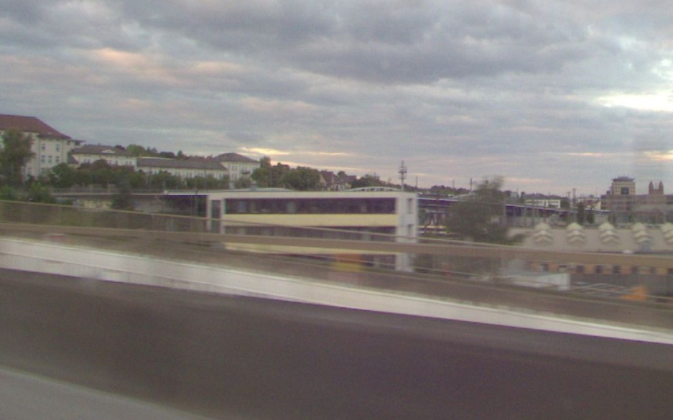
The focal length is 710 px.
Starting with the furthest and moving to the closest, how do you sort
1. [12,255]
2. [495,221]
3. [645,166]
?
[495,221], [12,255], [645,166]

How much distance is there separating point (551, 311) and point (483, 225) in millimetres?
48775

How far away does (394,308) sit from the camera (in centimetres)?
1202

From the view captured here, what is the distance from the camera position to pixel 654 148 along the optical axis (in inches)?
544

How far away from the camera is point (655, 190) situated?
540 inches

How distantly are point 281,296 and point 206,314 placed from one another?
253 cm

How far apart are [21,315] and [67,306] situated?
53 cm

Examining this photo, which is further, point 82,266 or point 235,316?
point 82,266

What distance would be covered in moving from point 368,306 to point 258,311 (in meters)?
2.62

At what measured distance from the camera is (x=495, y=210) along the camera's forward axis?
64.3 meters

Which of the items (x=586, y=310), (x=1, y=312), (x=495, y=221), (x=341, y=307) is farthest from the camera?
(x=495, y=221)

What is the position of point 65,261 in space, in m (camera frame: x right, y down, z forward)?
(-6.22, 1.14, 17.85)

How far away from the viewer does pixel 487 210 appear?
62830 mm

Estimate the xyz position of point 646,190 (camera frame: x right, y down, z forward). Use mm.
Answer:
(6394, -367, 13769)

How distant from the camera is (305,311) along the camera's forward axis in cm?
1329

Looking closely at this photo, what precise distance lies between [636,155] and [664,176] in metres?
0.76

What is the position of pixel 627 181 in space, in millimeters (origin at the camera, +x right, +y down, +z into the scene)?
(6027, -560, 13849)

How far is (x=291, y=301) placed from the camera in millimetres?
13503

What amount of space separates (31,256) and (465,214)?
48886 mm

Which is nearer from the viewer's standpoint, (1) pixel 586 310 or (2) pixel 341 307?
(2) pixel 341 307

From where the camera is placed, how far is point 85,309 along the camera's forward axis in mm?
5031

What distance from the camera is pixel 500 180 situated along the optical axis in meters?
65.2
